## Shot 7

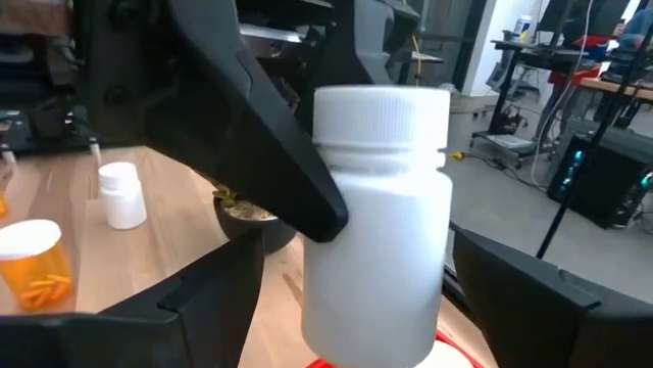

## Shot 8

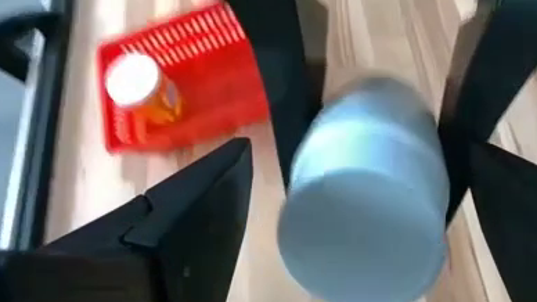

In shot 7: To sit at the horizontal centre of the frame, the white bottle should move right.
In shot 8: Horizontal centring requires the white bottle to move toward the left.
